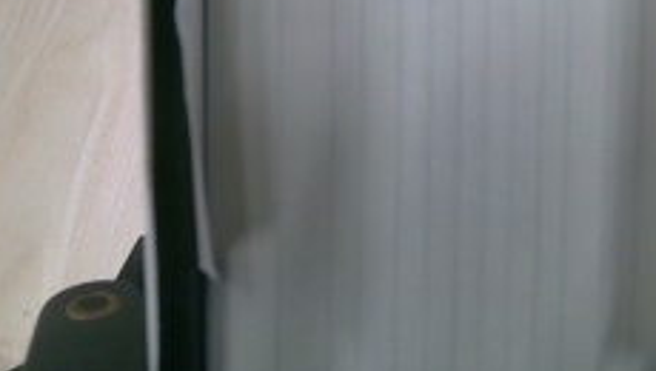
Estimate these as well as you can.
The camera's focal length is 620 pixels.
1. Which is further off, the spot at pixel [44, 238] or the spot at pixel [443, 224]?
The spot at pixel [44, 238]
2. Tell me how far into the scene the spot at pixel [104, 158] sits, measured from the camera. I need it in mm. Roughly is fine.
Approx. 248 mm
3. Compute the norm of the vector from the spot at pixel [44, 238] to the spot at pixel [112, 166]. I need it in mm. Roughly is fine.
Approx. 41 mm
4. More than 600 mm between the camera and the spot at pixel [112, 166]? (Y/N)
N
